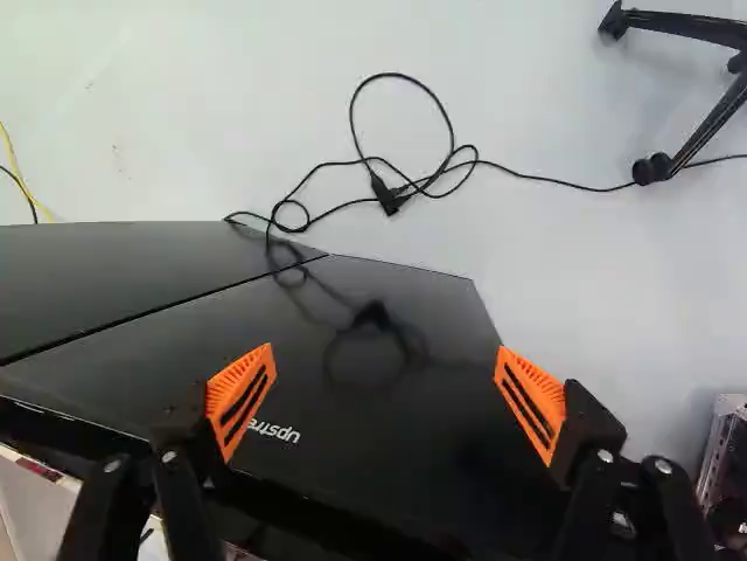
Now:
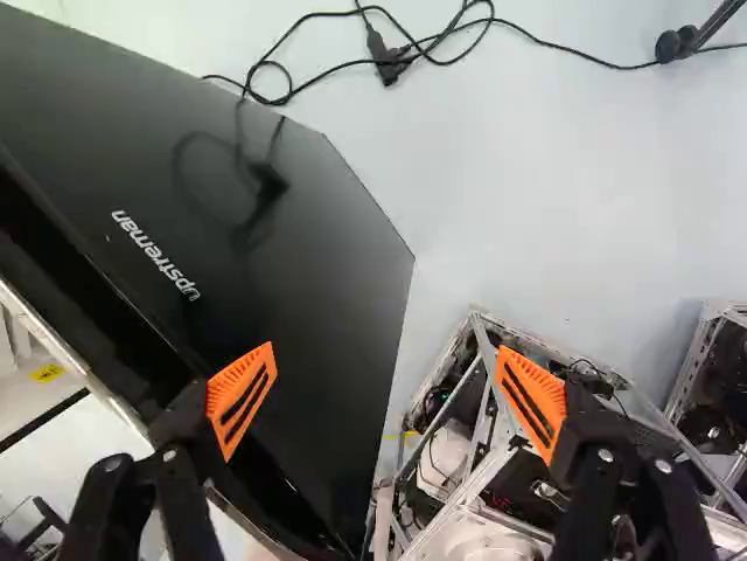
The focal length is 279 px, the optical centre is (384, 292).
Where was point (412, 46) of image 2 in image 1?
[410, 185]
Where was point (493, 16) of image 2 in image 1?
[477, 159]
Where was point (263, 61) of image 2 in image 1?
[284, 200]
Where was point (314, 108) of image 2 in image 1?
[330, 233]
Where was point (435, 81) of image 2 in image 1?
[433, 210]
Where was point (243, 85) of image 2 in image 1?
[269, 219]
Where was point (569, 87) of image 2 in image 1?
[553, 209]
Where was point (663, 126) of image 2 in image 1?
[649, 237]
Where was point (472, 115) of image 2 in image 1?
[466, 236]
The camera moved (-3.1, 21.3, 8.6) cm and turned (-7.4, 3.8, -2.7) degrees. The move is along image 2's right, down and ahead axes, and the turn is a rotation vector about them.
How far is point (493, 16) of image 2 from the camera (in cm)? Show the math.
Same point in image 1: (477, 159)
Lens distortion: too large to triangulate
Depth by eye ≈ 67.6 cm
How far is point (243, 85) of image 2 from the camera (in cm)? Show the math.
Same point in image 1: (269, 219)
Lens distortion: small
Corrected for the turn = (269, 219) rotated by (7.4, -3.8, 2.7) degrees = (246, 170)
Shift in y = 170 - 85 = 85 px
Pixels from centre = 170 - 292 = -122 px
Depth = (focal length * move down - pixels from centre * move ahead) / shift = (279 * 21.3 - (-122) * 8.6) / 85 = (5942.7 - (-1049.2)) / 85 = 6991.9 / 85 = 82.3 cm
